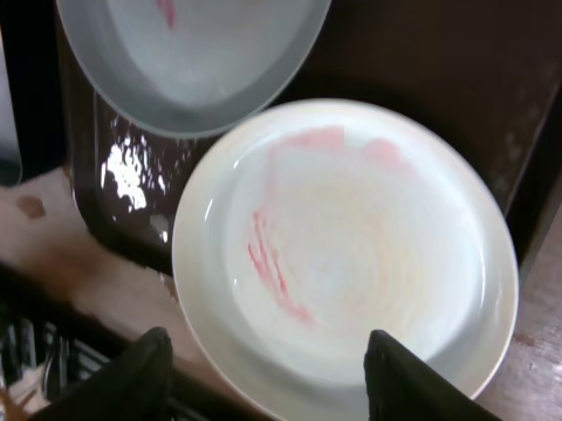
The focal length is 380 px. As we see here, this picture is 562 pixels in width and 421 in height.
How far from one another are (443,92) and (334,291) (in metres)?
0.125

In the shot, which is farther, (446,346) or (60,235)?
(60,235)

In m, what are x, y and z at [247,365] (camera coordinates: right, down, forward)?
(-0.023, 0.108, 0.263)

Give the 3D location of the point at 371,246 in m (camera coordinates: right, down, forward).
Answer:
(0.051, 0.020, 0.215)

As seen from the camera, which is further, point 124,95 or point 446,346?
point 124,95

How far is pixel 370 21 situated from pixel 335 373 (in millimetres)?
207

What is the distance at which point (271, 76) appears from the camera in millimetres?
211

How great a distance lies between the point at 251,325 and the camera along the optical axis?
0.263 metres

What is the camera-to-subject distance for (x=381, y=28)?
0.615 ft

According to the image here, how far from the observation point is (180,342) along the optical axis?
31.2 cm

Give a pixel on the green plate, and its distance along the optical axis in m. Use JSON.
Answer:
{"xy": [187, 70], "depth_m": 0.235}

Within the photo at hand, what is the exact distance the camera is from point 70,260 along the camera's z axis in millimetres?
345

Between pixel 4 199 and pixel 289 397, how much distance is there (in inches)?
12.96

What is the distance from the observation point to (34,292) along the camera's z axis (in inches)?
15.21

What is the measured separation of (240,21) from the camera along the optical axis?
21.3 centimetres

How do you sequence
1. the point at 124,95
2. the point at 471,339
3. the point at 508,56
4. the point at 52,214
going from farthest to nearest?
the point at 52,214 > the point at 124,95 > the point at 471,339 > the point at 508,56

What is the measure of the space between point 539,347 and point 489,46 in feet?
0.502

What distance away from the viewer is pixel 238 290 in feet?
0.859
